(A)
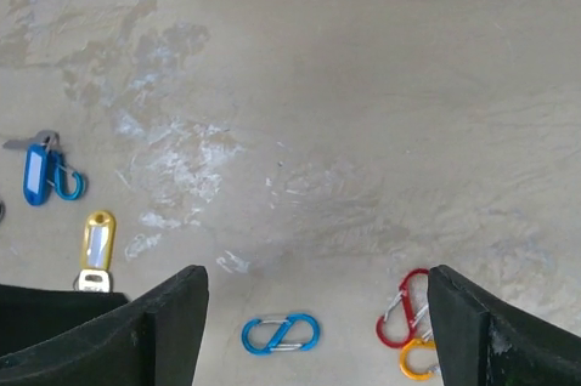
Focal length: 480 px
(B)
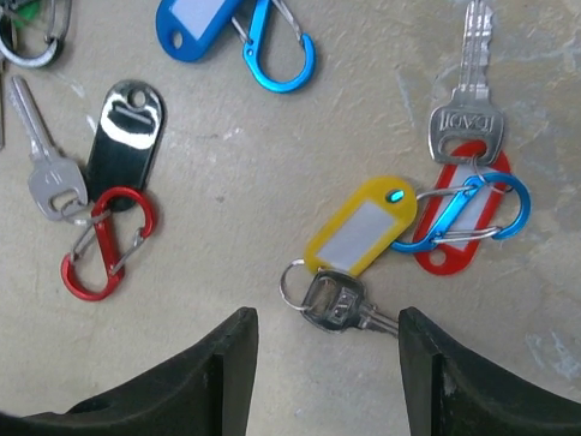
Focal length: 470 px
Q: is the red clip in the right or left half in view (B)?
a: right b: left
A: b
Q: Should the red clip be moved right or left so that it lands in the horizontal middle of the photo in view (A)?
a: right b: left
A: b
